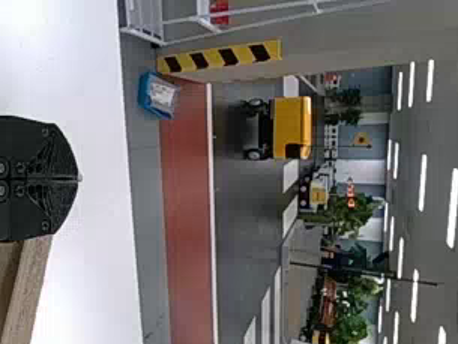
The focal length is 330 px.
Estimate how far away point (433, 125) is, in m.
6.507
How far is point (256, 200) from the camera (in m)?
4.666
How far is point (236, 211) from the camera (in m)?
3.863
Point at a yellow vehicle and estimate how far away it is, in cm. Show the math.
Pixel: (280, 138)
Edge pixels: (277, 99), (279, 159)
Size in pixels = √((279 − 277)² + (159 − 99)²) = 60 px
Actual size ≈ 70.9 cm
Distance = focal length × actual size ÷ size in pixels = 330 × 70.9 ÷ 60 = 390.0 cm
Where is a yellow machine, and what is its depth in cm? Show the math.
Pixel: (290, 108)
Edge pixels: (292, 98), (292, 156)
Size in pixels = 156 − 98 = 58 px
Actual size ≈ 67.8 cm
Distance = focal length × actual size ÷ size in pixels = 330 × 67.8 ÷ 58 = 385.8 cm
